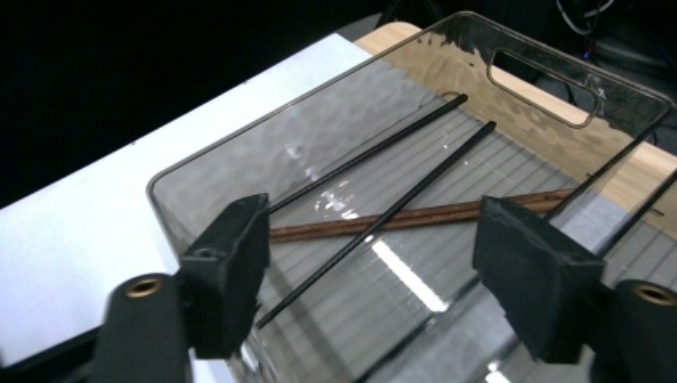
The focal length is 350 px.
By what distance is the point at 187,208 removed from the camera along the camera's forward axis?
0.226 meters

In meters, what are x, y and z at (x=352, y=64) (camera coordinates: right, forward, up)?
(0.015, 0.369, 0.135)

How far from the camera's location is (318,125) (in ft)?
0.834

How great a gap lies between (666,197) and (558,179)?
0.060 m

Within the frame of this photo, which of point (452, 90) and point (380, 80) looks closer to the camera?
point (380, 80)

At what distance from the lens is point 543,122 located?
261 mm

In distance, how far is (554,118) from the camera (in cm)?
25.2

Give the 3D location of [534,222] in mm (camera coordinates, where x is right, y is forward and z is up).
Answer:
(46, 81, -7)

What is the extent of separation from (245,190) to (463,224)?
15.7cm

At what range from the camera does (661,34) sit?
1.165 metres

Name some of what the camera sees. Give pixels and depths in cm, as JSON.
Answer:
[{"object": "brown wooden chopstick", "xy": [415, 217], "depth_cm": 24.4}]

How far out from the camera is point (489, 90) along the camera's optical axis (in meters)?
0.288

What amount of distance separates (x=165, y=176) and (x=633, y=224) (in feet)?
0.979

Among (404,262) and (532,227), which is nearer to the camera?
(532,227)

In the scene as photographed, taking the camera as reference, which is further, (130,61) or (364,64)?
(130,61)

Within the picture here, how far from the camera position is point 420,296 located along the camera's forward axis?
21.7cm

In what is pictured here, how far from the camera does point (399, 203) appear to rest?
0.253m

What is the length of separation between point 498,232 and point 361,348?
0.474ft
